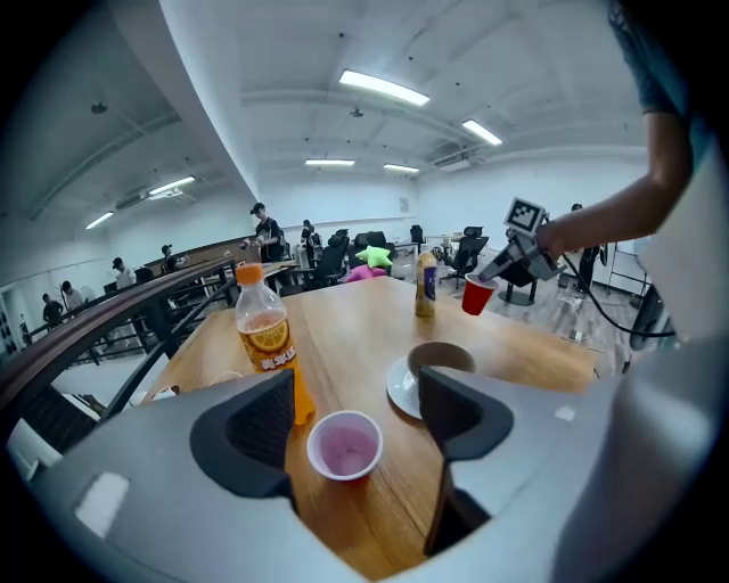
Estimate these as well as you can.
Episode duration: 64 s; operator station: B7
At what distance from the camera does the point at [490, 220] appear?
about 430 cm
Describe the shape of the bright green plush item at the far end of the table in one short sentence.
It is shaped like a star.
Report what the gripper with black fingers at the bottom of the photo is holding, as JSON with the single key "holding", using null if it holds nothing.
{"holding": null}
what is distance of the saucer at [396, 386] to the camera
about 28 cm
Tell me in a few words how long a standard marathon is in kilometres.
About 42.2 kilometres
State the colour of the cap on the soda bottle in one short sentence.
The bottle cap is orange.
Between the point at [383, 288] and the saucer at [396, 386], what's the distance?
about 60 cm
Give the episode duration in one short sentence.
The episode duration is 64 s.
